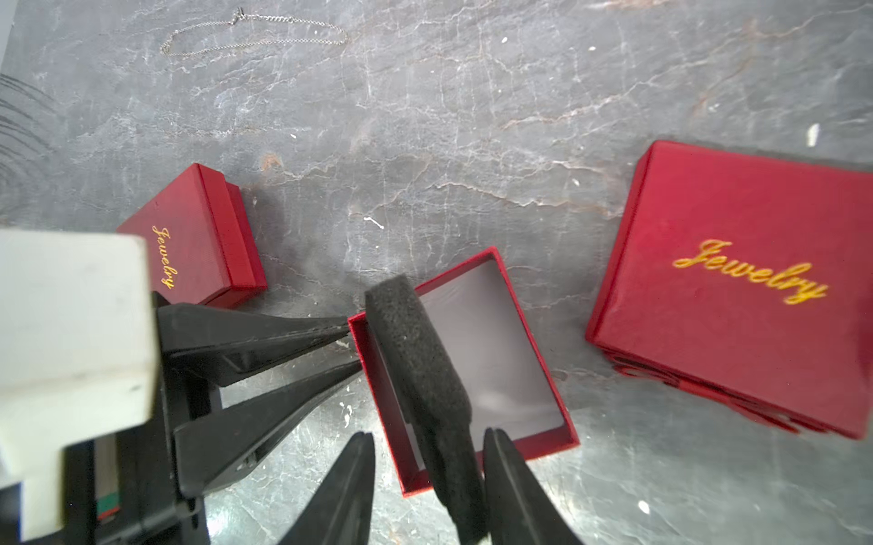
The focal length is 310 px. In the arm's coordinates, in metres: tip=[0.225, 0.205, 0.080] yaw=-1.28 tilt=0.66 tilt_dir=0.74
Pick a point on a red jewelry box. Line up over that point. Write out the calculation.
Red jewelry box: pixel (735, 303)
Going straight down, the gripper lands at: (429, 445)
Gap right in the image: about 0.103 m
Gap up in the image: about 0.042 m
Image right, in the arm's axes = (cos(yaw), sin(yaw)) = (cos(-1.28), sin(-1.28)) = (0.287, -0.958)
Image up, in the arm's axes = (-sin(yaw), cos(yaw)) = (0.958, 0.287)
Move = gap right * image right + gap up * image up = 0.103 * (0.287, -0.958) + 0.042 * (0.958, 0.287) = (0.070, -0.087) m
Goal = tip + move = (0.225, 0.205) + (0.070, -0.087) = (0.295, 0.118) m
Length of the move = sqrt(0.070^2 + (-0.087)^2) = 0.112 m
Lined up before moving (within 0.02 m)? 0.112 >= 0.02, so no
